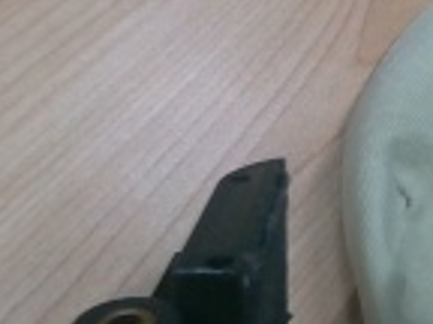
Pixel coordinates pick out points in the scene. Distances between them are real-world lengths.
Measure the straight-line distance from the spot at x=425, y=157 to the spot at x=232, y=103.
4.8 cm
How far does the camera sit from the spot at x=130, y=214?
14.3 cm
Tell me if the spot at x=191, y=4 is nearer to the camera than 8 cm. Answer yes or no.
no
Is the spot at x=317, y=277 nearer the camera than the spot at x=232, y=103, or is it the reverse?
the spot at x=317, y=277
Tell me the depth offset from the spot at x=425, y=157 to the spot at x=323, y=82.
2.1 cm
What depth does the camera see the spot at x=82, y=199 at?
14.5 cm
